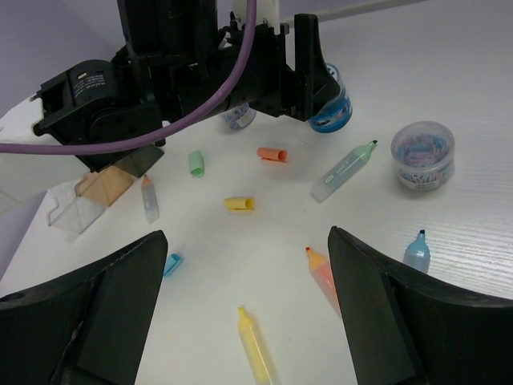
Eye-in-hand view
whats the distance to the green eraser near (x=196, y=168) from the gripper fingers
A: 0.27 m B: 0.39 m
B
What is the current distance between the fingertips and the green pen near (x=358, y=156)?
A: 0.29 m B: 0.13 m C: 0.63 m
A
Is the yellow pen near (x=264, y=372) within a radius of 0.6 m around the gripper fingertips?
A: Yes B: No
A
